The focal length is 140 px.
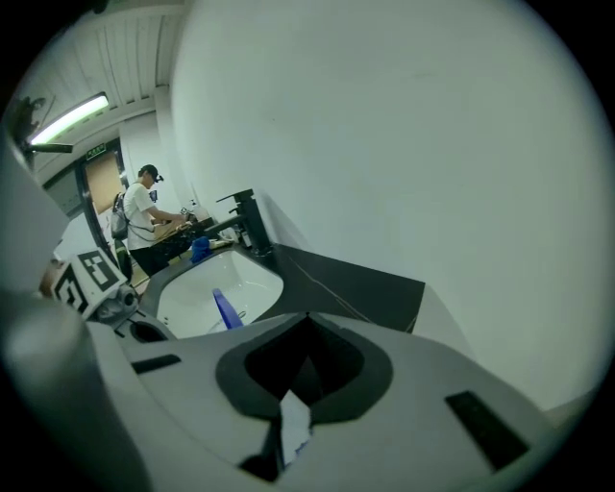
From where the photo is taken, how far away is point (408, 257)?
0.603 ft

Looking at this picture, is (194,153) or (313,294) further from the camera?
(194,153)

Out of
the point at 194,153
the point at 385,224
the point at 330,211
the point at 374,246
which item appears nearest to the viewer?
the point at 385,224

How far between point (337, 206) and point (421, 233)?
0.131 m

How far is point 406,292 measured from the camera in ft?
0.568

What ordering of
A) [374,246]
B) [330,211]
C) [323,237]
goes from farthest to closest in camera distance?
[323,237]
[330,211]
[374,246]

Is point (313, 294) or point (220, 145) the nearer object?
point (313, 294)

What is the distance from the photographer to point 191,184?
115.0 cm

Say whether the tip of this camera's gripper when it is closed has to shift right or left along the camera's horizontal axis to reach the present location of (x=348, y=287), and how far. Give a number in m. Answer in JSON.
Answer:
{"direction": "right", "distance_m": 0.069}

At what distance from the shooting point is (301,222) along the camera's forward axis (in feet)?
1.043

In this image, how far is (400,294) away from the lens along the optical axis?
0.174m

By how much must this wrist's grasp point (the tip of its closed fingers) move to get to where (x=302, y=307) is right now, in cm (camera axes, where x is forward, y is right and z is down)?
(9.8, -0.2, 4.1)

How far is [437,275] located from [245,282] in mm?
522

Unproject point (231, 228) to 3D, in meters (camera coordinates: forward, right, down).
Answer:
(0.507, -0.289, -0.059)

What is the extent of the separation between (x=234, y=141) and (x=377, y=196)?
425mm

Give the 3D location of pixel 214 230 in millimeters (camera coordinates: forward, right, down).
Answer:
(315, -225, -33)

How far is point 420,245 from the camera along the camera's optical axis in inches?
6.53

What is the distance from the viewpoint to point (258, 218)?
38.2cm

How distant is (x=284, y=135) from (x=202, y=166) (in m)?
0.775

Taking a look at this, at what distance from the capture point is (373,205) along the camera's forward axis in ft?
0.625

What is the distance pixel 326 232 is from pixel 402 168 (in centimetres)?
17.0

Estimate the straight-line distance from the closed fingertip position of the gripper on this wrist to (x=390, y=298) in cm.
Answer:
13.8

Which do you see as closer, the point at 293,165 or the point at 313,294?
the point at 313,294

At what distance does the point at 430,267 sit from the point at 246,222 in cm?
41.1

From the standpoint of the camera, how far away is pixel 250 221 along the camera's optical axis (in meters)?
0.371

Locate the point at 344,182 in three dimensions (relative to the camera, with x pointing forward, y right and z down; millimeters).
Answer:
(205, 55, -93)

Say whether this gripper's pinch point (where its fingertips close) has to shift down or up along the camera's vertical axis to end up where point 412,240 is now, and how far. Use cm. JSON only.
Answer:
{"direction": "up", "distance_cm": 5.7}
